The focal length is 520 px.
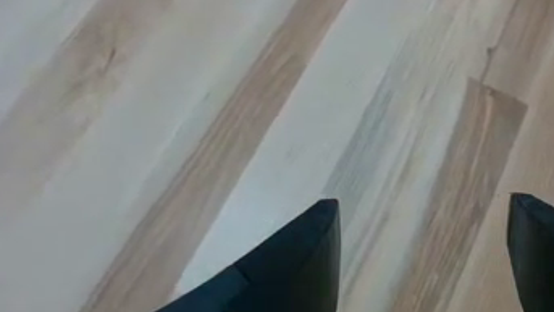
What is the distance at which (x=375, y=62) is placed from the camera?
312mm

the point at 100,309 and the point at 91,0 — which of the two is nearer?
the point at 100,309

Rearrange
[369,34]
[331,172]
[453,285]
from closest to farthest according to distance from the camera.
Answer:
1. [453,285]
2. [331,172]
3. [369,34]

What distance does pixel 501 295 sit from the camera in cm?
26.6

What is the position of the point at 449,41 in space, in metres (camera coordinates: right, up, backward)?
(0.109, 0.072, -0.314)

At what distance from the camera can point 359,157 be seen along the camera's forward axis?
0.295m

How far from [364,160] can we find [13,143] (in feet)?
0.622

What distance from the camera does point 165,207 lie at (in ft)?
0.962

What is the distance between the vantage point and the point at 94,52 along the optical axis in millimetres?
324

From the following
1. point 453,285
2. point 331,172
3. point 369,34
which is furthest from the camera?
point 369,34

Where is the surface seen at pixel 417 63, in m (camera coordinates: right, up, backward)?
(0.086, 0.057, -0.311)

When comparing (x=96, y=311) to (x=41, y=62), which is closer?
(x=96, y=311)

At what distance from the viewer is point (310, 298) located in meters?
0.080

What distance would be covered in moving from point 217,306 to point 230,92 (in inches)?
9.96

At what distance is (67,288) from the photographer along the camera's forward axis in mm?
284

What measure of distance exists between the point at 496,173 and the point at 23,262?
0.832 feet

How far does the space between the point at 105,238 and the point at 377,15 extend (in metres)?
0.201

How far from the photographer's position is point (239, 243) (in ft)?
0.934

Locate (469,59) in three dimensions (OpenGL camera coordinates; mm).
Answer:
(120, 60, -310)

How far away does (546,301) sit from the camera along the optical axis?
81 mm

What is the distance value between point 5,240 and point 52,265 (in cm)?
2.8

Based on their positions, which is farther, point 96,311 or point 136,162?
point 136,162

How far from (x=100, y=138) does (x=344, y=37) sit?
0.150 meters
